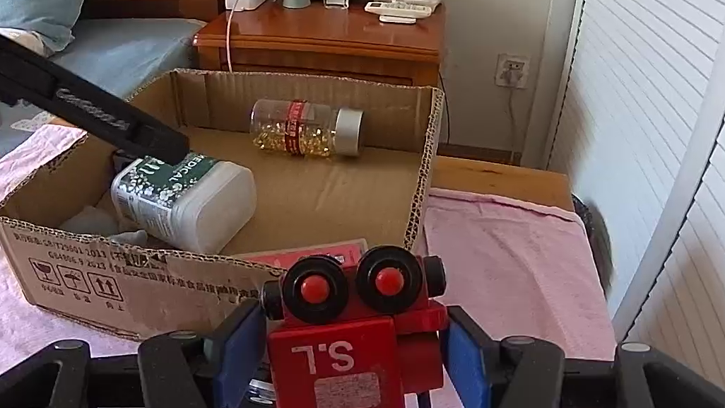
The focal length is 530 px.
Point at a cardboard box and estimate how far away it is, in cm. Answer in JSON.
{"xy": [133, 292], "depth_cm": 27.0}
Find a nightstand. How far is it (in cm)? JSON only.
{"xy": [314, 39], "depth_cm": 94.9}
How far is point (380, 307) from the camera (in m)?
0.124
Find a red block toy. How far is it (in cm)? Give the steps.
Location: (353, 343)
Edge pixels: (268, 348), (446, 324)
Span in pixels = sqrt((446 - 268)^2 + (348 - 324)^2) = 180 px
Actual span ≈ 4.3 cm
Depth = focal length * actual span / span in pixels = 530 * 4.3 / 180 = 12.7 cm
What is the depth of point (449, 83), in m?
1.372
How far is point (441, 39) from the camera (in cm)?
97.3
